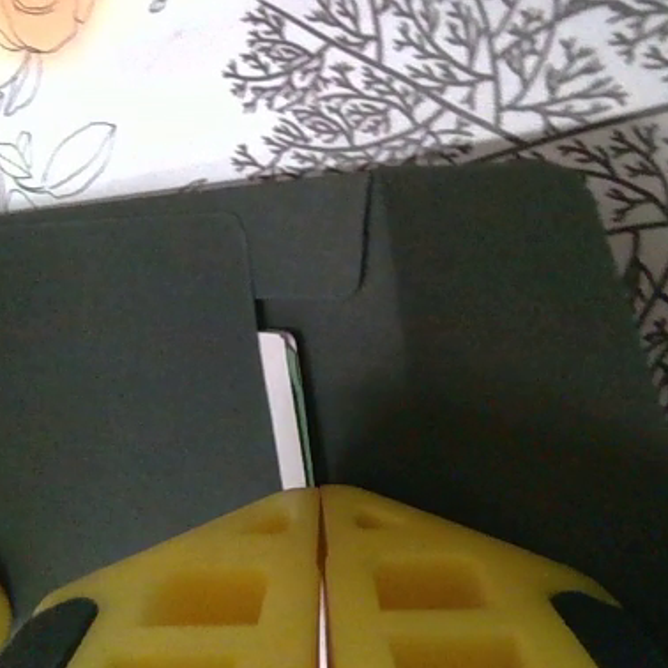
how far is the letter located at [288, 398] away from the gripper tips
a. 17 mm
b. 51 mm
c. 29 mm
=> a
